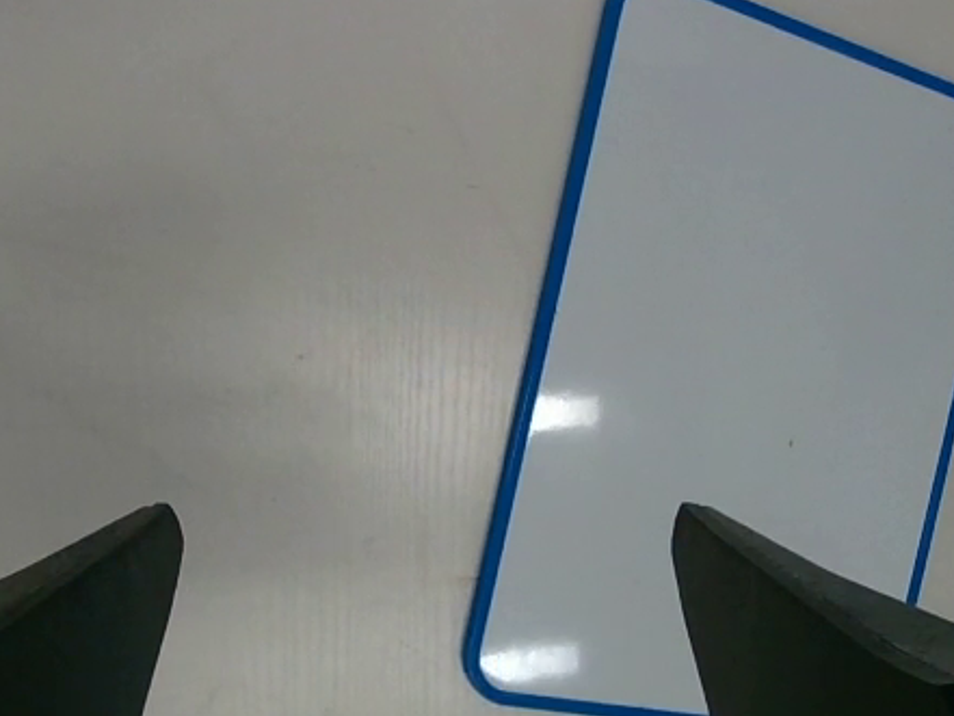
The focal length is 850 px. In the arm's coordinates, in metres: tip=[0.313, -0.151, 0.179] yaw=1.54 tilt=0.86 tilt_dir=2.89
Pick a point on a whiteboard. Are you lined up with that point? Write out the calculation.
Whiteboard: at (762, 303)
Spot straight below the gripper: (317, 447)
Gap right in the image ≈ 0.186 m
Gap up in the image ≈ 0.057 m
Image right, in the arm's axes = (cos(yaw), sin(yaw)) = (cos(1.54), sin(1.54)) = (0.031, 1.000)
Image up, in the arm's axes = (-sin(yaw), cos(yaw)) = (-1.000, 0.031)
Move = gap right × image right + gap up × image up = 0.186 × (0.031, 1.000) + 0.057 × (-1.000, 0.031) = (-0.051, 0.188) m
Target = tip + move = (0.313, -0.151) + (-0.051, 0.188) = (0.262, 0.037) m
Distance to move = √((-0.051)² + 0.188²) = 0.195 m
Lined up (within 0.02 m)? 0.195 ≥ 0.02, so no
